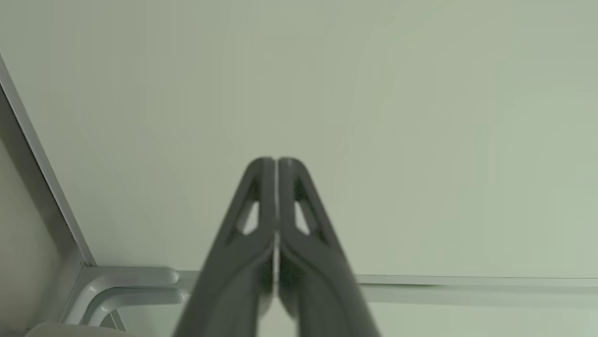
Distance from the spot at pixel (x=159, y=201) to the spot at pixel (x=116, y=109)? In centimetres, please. 18.9 centimetres or so.
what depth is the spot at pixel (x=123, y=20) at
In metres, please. The spot at pixel (x=123, y=20) sits about 0.577 metres away.
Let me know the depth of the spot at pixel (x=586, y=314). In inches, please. I'd say 36.6 inches.
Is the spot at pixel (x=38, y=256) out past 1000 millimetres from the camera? no
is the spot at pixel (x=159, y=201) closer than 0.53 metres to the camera no
